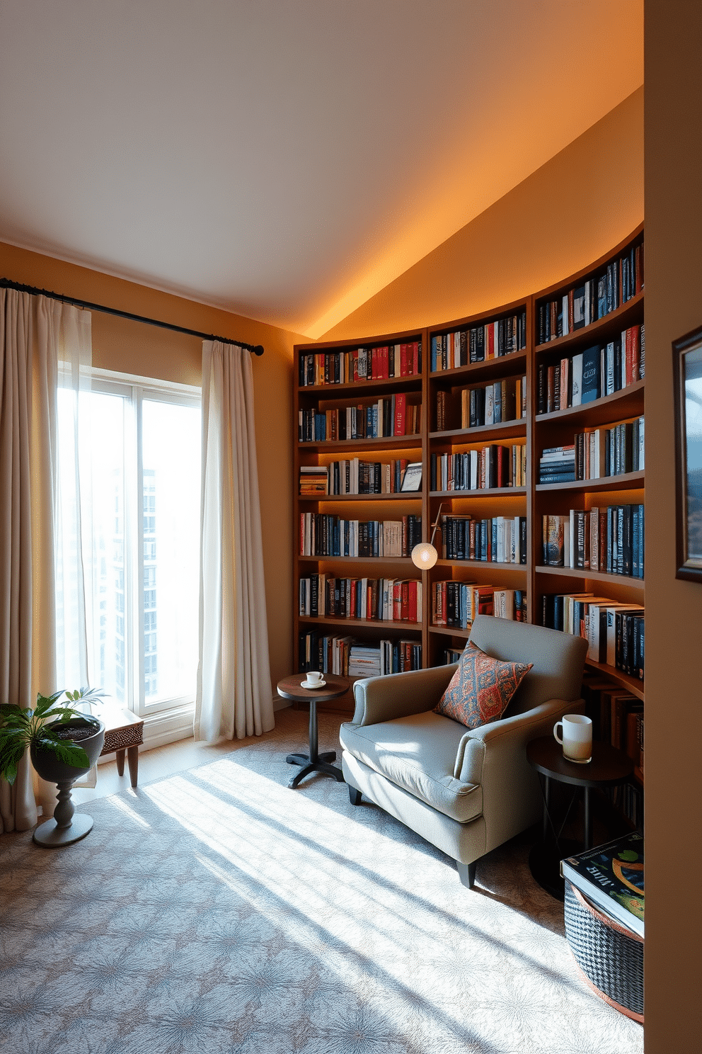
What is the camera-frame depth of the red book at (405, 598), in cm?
371.7
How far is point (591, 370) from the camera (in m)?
2.633
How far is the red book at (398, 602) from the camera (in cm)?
373.6
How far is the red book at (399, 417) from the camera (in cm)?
369.3
